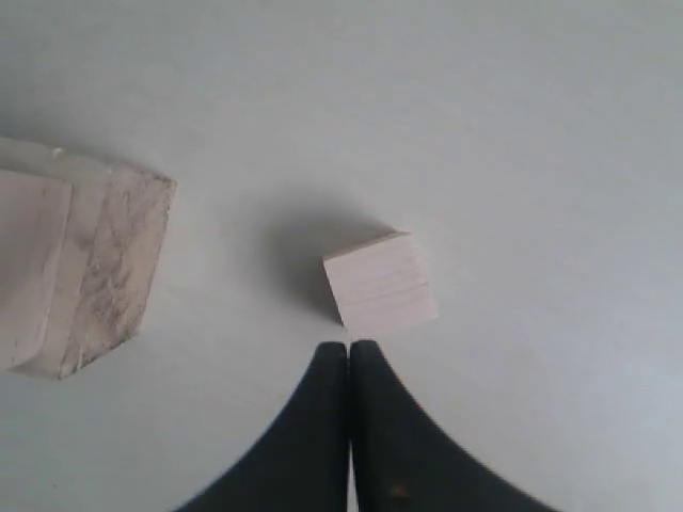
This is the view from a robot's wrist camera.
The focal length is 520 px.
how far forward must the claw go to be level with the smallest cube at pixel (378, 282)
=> 10.0 cm
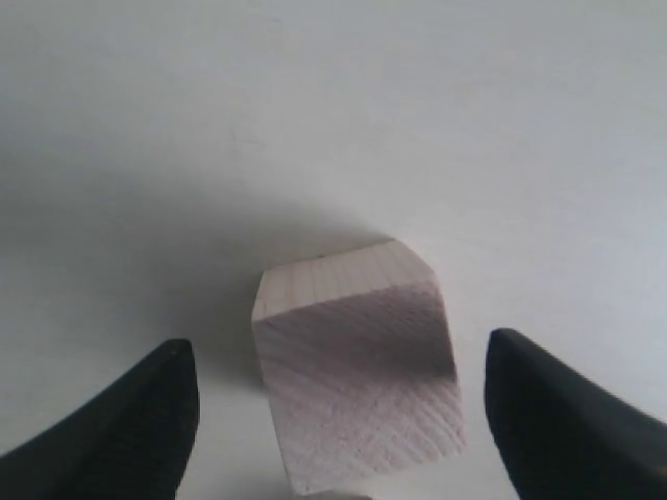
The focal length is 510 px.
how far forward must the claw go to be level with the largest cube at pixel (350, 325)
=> 0.6 cm
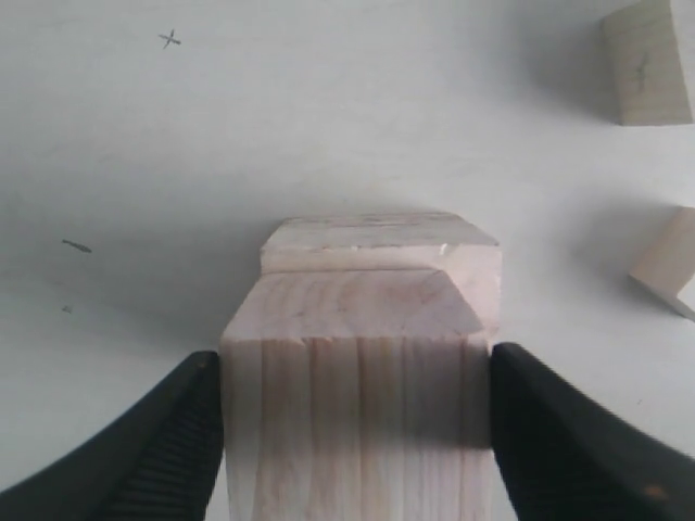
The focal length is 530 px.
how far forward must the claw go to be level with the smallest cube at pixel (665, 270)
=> 11.1 cm
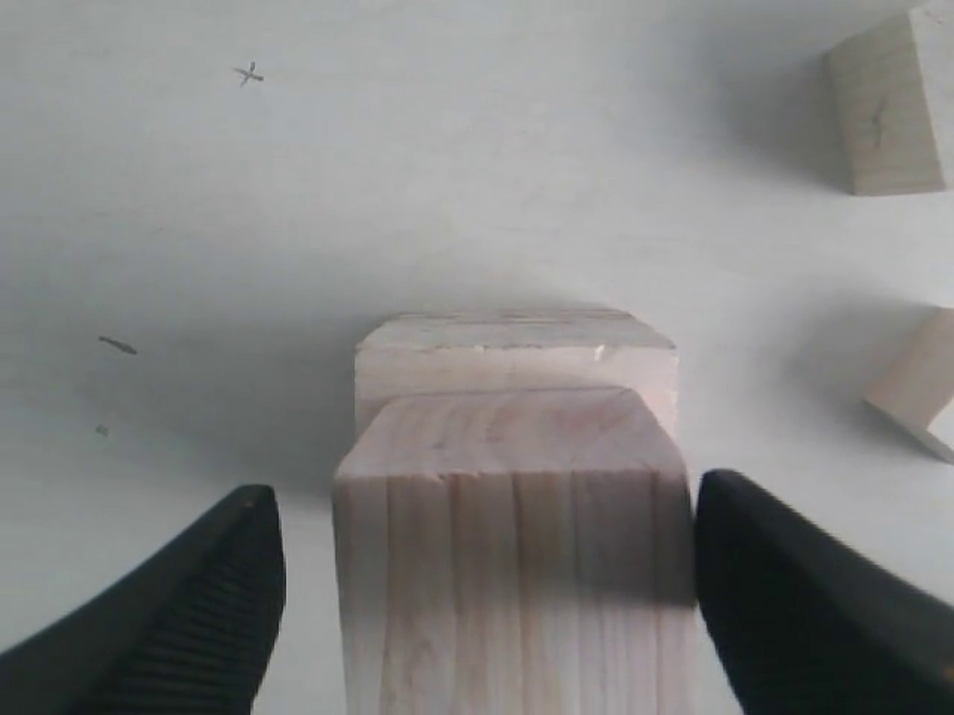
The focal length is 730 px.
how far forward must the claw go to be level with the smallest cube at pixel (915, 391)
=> 10.8 cm
